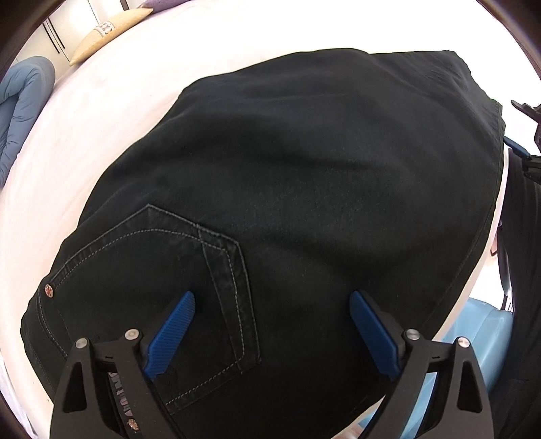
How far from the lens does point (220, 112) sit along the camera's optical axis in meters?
0.140

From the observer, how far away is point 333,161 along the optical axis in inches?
5.27

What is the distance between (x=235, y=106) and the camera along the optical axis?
0.468ft

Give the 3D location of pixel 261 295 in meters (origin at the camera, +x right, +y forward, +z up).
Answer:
(-0.006, 0.121, -0.039)

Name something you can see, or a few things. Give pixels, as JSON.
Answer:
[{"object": "copper rivet", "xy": [48, 289]}]

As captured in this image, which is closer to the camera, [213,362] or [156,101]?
[213,362]

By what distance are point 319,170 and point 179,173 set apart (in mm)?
102

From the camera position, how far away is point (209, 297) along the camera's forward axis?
4.83 inches

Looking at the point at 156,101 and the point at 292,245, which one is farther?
the point at 156,101

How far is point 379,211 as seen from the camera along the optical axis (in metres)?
0.125

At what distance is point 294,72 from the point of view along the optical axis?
0.525ft

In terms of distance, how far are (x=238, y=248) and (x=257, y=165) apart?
2.29 inches

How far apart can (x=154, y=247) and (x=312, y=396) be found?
5.82 inches

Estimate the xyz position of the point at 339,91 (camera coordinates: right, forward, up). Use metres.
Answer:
(0.063, 0.151, 0.127)

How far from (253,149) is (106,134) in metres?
0.246

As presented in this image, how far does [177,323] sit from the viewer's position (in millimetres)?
91

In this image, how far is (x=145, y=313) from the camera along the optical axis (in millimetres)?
119
